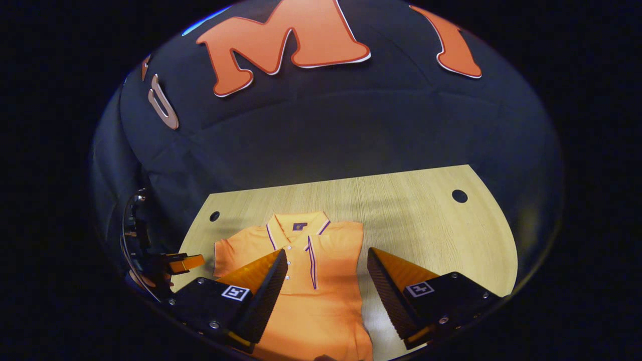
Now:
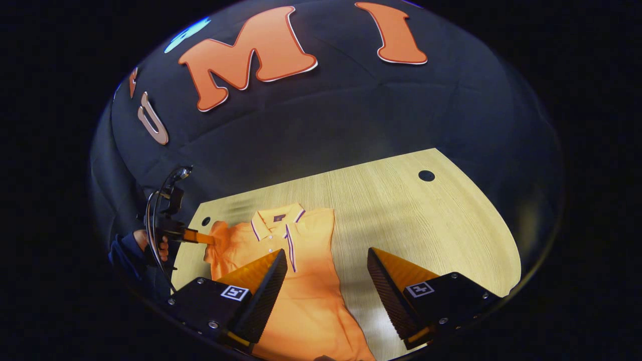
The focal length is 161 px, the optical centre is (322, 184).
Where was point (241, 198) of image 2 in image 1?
[256, 194]
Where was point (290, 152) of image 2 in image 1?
[319, 152]
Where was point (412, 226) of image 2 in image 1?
[438, 253]
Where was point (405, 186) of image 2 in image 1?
[437, 205]
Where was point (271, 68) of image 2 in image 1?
[311, 53]
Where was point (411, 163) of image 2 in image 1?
[445, 179]
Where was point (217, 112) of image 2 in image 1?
[237, 99]
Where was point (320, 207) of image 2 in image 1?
[347, 218]
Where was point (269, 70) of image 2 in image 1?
[309, 55]
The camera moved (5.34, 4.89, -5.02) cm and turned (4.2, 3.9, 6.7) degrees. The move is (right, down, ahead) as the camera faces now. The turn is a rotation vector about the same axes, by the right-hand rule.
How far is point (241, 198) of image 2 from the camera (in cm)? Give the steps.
In image 1: (256, 194)
Lens distortion: too large to triangulate
Estimated depth ≈ 57.7 cm
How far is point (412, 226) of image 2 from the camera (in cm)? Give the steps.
In image 1: (438, 253)
Lens distortion: too large to triangulate
Estimated depth ≈ 29.8 cm
